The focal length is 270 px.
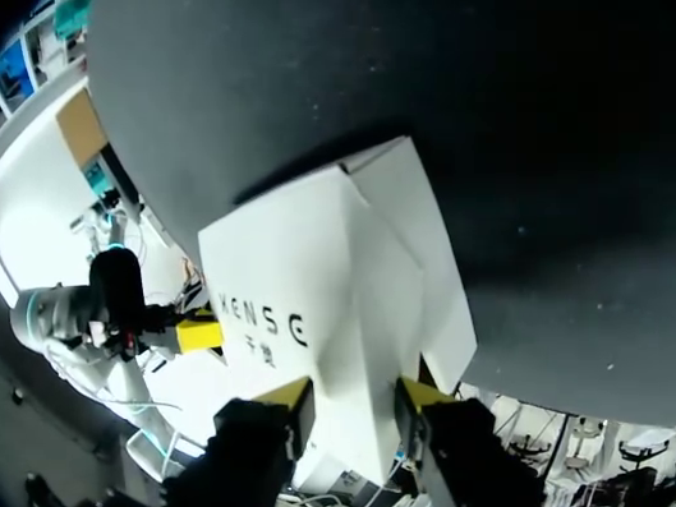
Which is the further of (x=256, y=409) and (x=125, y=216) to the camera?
(x=125, y=216)

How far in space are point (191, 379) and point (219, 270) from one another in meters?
3.419

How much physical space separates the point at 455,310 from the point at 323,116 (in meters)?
0.115

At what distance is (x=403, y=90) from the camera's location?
82 mm

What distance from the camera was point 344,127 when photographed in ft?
0.360

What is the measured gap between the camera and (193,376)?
8.947 ft

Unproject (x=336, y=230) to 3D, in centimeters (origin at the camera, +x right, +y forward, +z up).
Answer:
(0.0, 8.2, 0.7)

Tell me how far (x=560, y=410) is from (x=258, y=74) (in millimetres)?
323

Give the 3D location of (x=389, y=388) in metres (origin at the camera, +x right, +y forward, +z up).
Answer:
(0.020, 0.093, -0.053)

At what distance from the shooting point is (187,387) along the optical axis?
2.642 metres

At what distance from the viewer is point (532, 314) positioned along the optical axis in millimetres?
109

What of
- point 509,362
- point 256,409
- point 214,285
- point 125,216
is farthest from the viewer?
point 125,216

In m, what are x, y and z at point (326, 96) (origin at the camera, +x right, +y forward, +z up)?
(-0.006, 0.102, 0.069)

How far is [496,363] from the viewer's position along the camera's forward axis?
15.6 centimetres

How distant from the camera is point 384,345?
9.0 cm

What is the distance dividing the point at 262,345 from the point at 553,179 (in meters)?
0.163

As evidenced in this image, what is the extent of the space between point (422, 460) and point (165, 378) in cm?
351.2

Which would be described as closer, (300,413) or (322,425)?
(300,413)

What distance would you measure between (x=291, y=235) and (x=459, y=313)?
0.310ft

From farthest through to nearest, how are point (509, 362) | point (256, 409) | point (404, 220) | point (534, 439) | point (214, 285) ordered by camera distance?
point (534, 439) → point (214, 285) → point (509, 362) → point (404, 220) → point (256, 409)

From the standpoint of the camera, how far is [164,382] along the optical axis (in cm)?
245.3

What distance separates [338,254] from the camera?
3.29 inches

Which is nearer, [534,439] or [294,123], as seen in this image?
[294,123]
